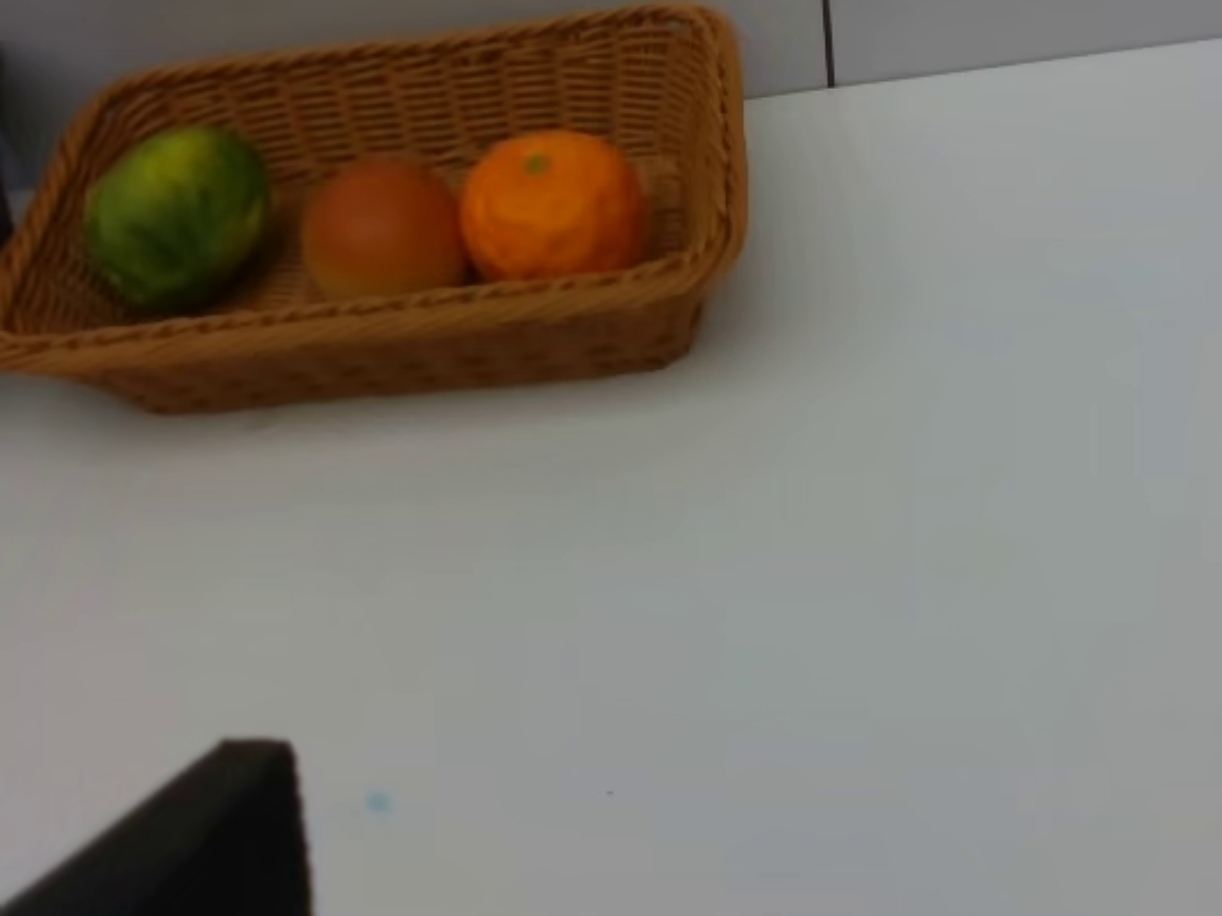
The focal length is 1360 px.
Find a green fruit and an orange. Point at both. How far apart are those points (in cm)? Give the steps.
Green fruit: pixel (177, 214), depth ≈ 57.3 cm
Orange: pixel (552, 200), depth ≈ 55.0 cm
Difference in the image plane ≈ 15.8 cm
Depth difference = 57.3 - 55.0 = 2.3 cm
Distance = √(difference in the image plane² + depth difference²) = √(15.8² + 2.3²) = 16.0 cm
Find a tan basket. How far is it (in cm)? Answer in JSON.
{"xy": [642, 75], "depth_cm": 64.7}
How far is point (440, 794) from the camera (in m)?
0.437
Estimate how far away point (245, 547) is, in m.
0.520
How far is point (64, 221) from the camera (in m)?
0.605
